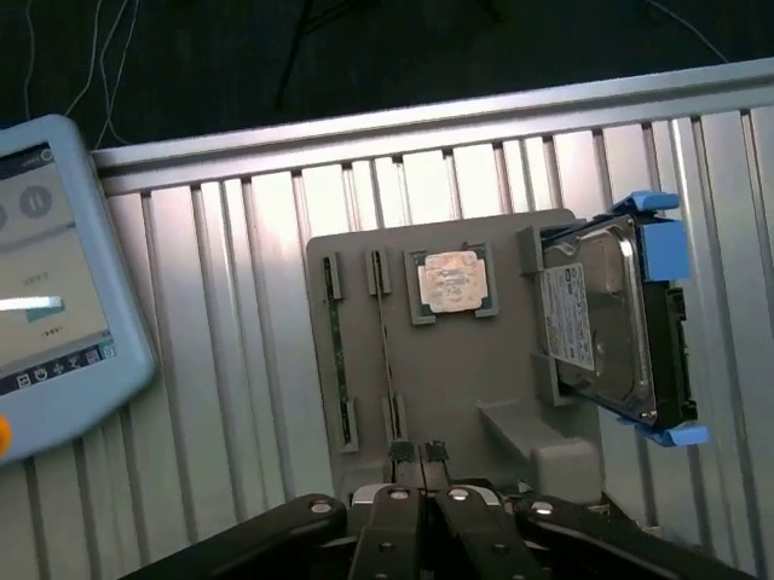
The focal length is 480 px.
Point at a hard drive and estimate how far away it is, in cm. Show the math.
Position in the image: (613, 320)
Edge pixels: (602, 218), (625, 416)
Size in the image = √((625 − 602)² + (416 − 218)²) = 199 px
Real size ≈ 10.3 cm
Distance = focal length × real size / size in the image = 480 × 10.3 / 199 = 24.8 cm
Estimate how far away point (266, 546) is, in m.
0.08
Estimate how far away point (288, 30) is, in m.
1.19
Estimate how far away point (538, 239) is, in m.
0.33
